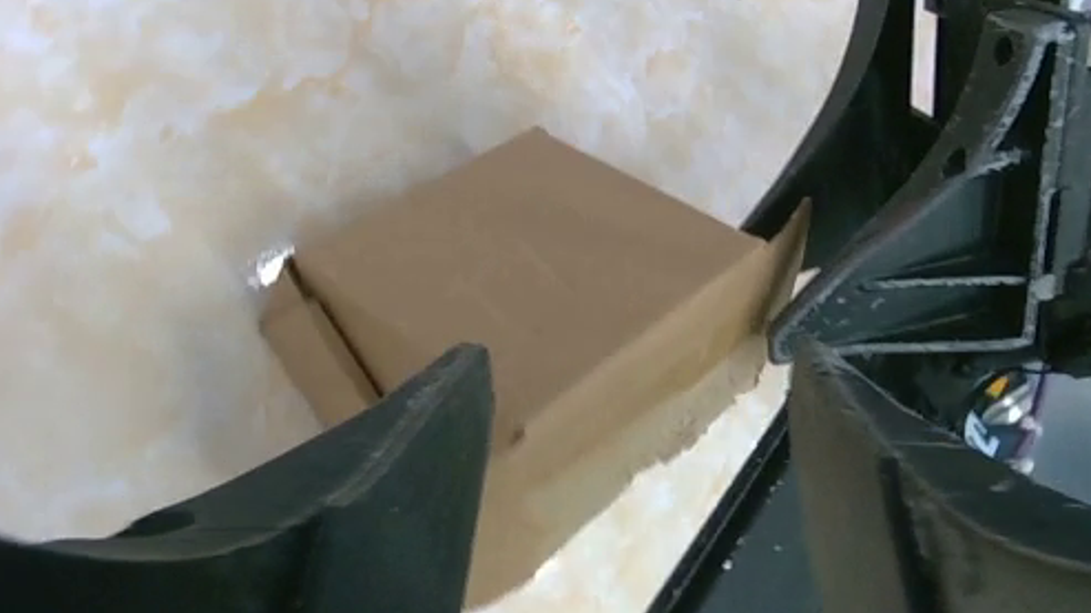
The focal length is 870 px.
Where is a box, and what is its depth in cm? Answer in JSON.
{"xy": [611, 299], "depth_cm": 23.9}
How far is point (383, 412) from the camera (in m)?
0.108
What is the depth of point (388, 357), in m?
0.237
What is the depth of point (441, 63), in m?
0.368
